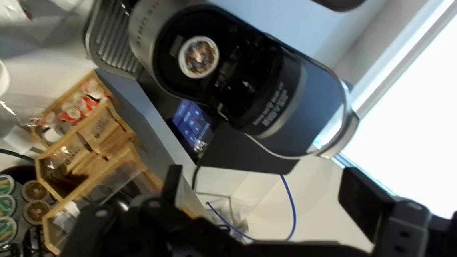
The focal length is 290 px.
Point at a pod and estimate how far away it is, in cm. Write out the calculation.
Position in the image: (198, 56)
Edge pixels: (183, 73), (214, 42)
Span in pixels = sqrt((214 - 183)^2 + (73 - 42)^2) = 44 px
Real span ≈ 5.1 cm
Depth = focal length * real span / span in pixels = 290 * 5.1 / 44 = 33.6 cm
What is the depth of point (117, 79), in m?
0.626
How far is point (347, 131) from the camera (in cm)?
33.1
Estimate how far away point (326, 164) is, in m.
0.921
